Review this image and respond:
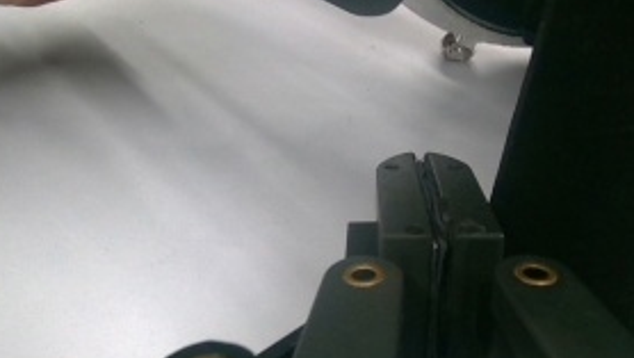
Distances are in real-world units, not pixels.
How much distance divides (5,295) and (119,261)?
0.03 meters

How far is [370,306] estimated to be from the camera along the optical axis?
0.06 m

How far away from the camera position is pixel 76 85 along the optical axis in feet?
0.65

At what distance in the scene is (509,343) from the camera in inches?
2.41

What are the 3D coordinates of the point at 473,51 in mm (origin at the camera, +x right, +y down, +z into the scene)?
(57, -47, 174)

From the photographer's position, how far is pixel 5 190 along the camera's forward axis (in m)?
0.17

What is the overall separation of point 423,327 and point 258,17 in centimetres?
16.3

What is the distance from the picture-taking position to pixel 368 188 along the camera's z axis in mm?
149

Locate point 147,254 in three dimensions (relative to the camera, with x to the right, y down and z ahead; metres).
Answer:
(-0.047, 0.021, 0.147)

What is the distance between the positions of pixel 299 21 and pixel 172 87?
0.06 m

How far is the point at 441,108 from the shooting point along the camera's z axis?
162 millimetres

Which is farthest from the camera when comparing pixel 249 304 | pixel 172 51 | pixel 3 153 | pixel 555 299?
pixel 172 51

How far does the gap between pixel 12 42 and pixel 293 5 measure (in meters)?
0.12

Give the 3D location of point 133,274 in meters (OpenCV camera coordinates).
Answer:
(-0.050, 0.026, 0.144)

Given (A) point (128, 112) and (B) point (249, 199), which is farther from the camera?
(A) point (128, 112)

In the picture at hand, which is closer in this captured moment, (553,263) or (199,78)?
(553,263)

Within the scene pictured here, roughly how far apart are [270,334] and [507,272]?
76 millimetres

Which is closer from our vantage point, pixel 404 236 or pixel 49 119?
pixel 404 236

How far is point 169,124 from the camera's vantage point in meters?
0.18

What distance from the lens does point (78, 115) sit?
18.7 centimetres

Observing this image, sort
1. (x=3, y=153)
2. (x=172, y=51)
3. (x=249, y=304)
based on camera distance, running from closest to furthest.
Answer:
(x=249, y=304) → (x=3, y=153) → (x=172, y=51)

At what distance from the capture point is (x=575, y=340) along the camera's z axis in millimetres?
53

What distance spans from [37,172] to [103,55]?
0.06m
